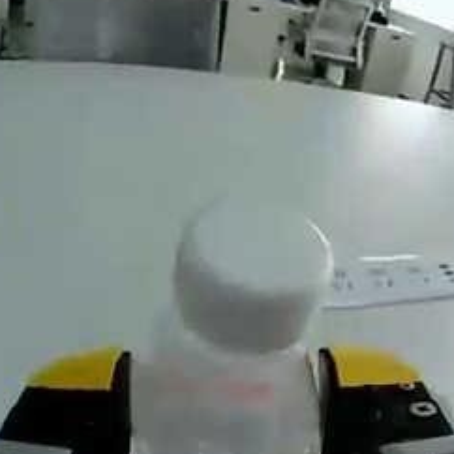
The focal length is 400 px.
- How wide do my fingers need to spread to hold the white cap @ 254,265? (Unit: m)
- approx. 0.030 m
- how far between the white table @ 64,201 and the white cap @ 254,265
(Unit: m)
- approx. 0.332 m
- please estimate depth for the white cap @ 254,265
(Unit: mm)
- approx. 72 mm
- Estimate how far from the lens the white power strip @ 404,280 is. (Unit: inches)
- approx. 13.0 in
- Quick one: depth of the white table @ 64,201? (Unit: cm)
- approx. 36.3 cm
